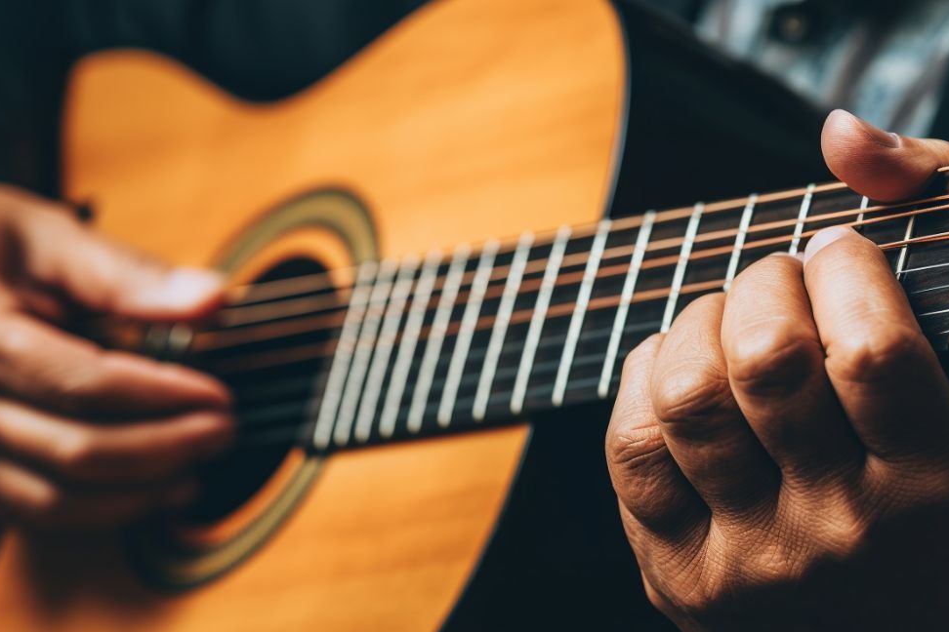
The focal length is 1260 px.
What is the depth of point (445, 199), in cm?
40.2
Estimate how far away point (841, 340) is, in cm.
24.4
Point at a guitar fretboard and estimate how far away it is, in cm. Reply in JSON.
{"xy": [606, 302], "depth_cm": 31.8}
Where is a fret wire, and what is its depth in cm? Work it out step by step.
Position in the image: (466, 332)
Opposite edges: (440, 426), (493, 239)
Span in pixels = √((493 - 440)² + (426 - 239)²) = 194 px
Actual span ≈ 5.6 cm
Distance from the camera = focal length · actual span / span in pixels = 1260 · 5.6 / 194 = 36.4 cm
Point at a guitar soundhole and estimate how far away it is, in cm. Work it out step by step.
Position in the image: (265, 391)
Opposite edges: (215, 521), (309, 261)
Span in pixels = √((309 - 215)² + (521 - 261)²) = 276 px
Actual span ≈ 9.7 cm
Distance from the camera = focal length · actual span / span in pixels = 1260 · 9.7 / 276 = 44.3 cm
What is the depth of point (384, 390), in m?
0.378
